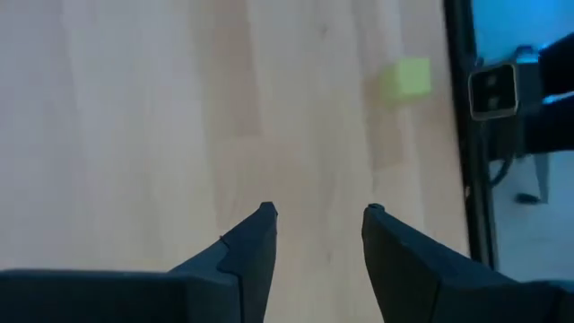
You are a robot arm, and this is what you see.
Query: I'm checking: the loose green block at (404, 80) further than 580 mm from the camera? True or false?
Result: false
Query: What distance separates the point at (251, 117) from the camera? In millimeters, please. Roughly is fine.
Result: Close to 245 mm.
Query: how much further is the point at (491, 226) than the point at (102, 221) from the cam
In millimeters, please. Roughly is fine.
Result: 62 mm.
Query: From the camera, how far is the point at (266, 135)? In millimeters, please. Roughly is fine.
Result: About 247 mm from the camera.
